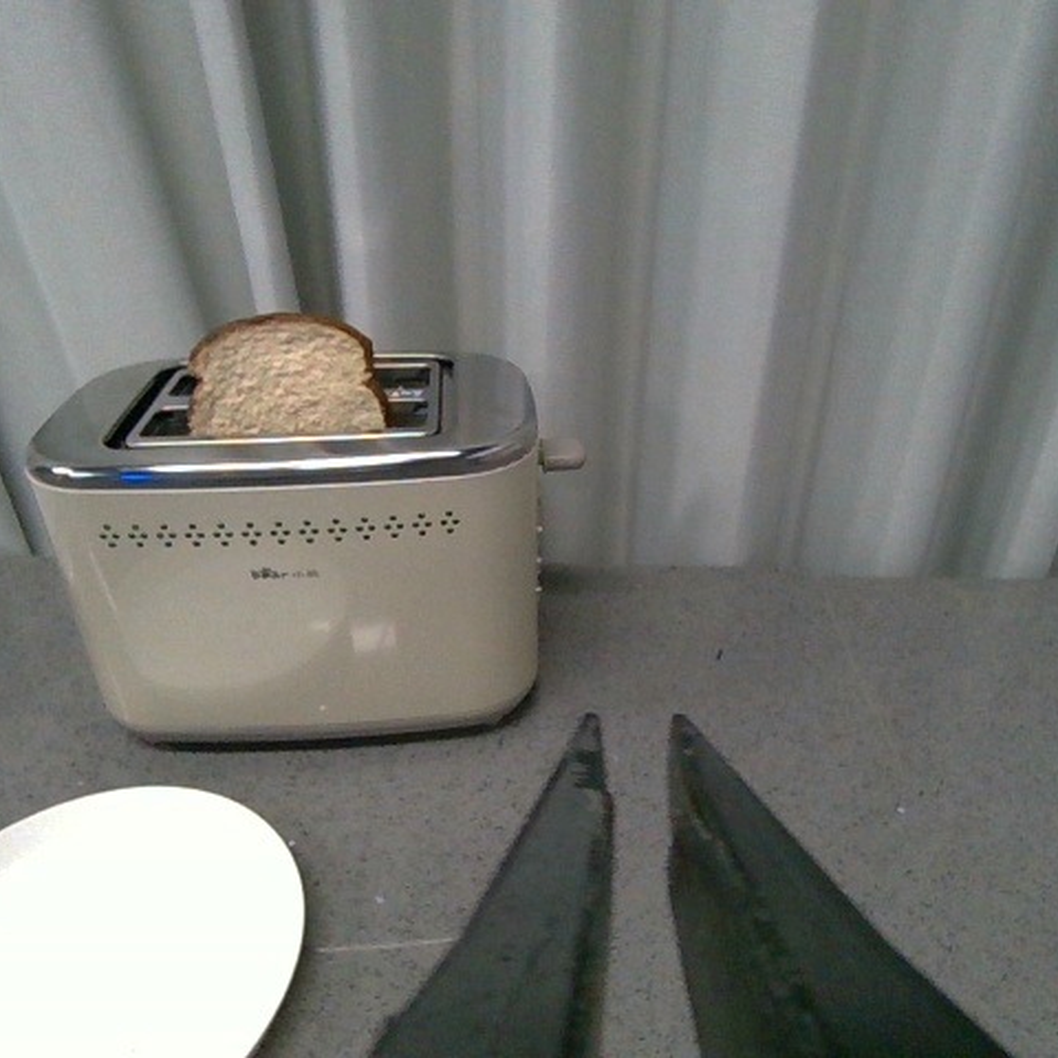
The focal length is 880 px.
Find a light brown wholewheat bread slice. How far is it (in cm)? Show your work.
Location: (283, 373)
Edge pixels: (192, 374), (371, 374)
Apparent size = 371 - 192 = 179 px
Real size ~ 8.9 cm
Depth = focal length * real size / apparent size = 880 * 8.9 / 179 = 43.8 cm
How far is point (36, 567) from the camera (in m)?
0.662
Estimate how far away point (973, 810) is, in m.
0.460
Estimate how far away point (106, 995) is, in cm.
36.8
